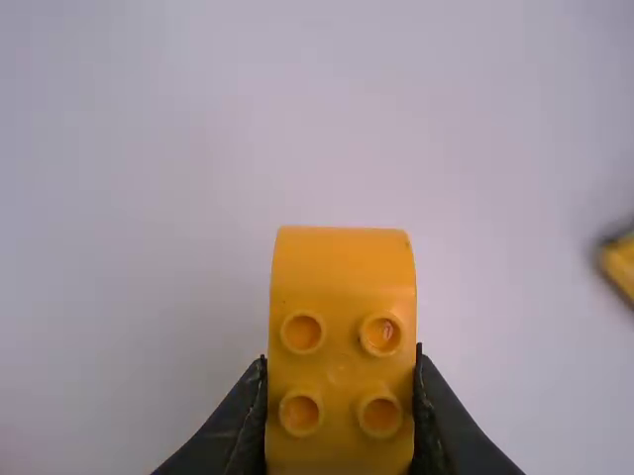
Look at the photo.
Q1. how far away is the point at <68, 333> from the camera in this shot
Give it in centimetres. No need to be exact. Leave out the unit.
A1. 20

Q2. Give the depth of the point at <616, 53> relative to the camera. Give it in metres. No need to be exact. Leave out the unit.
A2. 0.27

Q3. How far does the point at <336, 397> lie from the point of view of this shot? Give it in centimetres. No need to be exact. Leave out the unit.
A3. 8

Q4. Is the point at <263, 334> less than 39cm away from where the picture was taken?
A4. Yes

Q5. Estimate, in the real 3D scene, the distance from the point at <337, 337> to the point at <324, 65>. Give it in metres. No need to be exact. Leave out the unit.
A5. 0.21

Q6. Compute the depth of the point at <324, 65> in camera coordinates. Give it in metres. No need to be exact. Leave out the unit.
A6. 0.25

